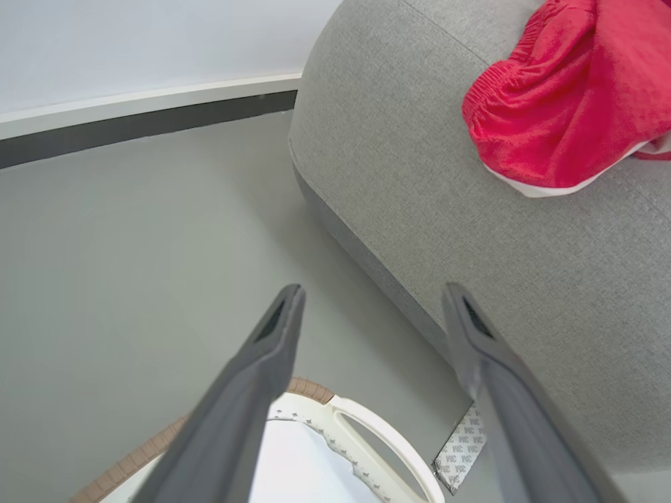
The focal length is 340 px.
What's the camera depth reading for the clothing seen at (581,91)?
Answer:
0.223 m
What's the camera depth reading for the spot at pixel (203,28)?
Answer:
0.499 m
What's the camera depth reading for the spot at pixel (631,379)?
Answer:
0.243 m
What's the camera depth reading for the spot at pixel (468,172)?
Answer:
0.282 m
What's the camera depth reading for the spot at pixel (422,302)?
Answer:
0.375 m
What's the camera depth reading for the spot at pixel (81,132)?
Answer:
0.490 m
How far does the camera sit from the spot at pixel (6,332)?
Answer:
0.349 m
